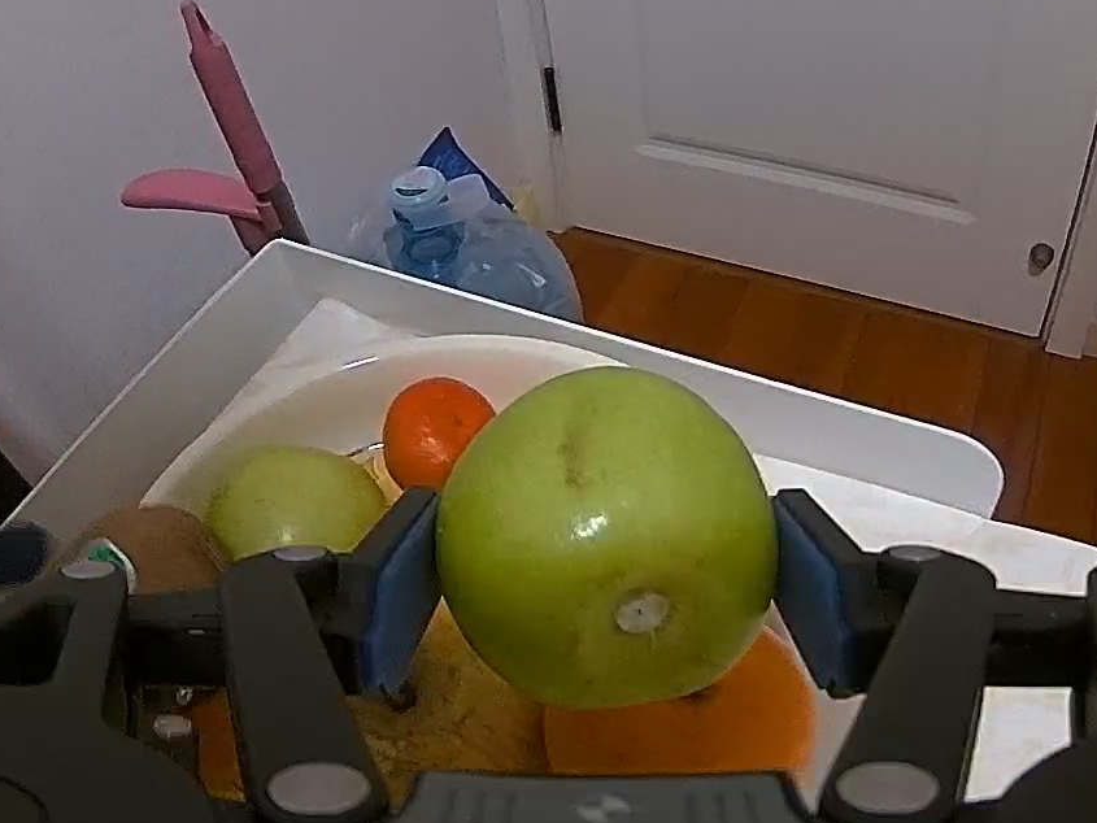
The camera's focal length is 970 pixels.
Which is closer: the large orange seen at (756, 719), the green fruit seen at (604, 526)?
green fruit
